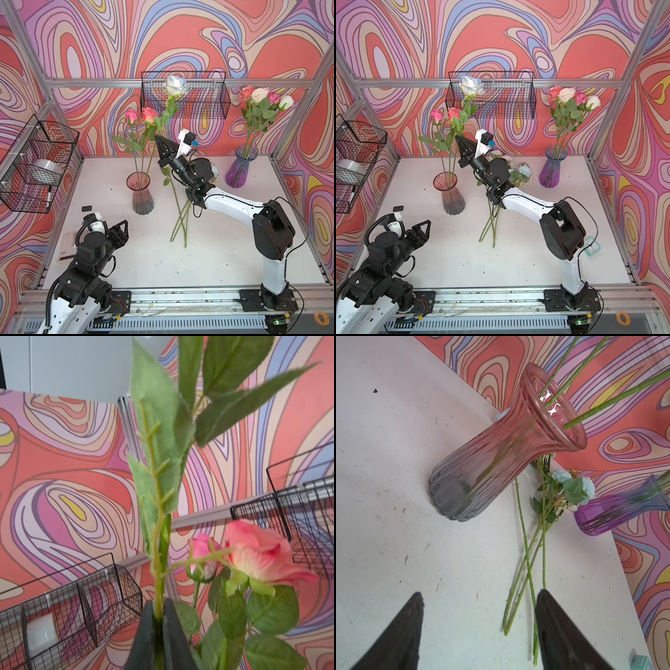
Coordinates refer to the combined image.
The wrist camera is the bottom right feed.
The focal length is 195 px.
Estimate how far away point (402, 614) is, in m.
0.076
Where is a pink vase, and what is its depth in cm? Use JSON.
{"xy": [499, 463], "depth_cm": 23.4}
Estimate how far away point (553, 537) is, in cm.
50.2
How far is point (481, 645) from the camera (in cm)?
27.3
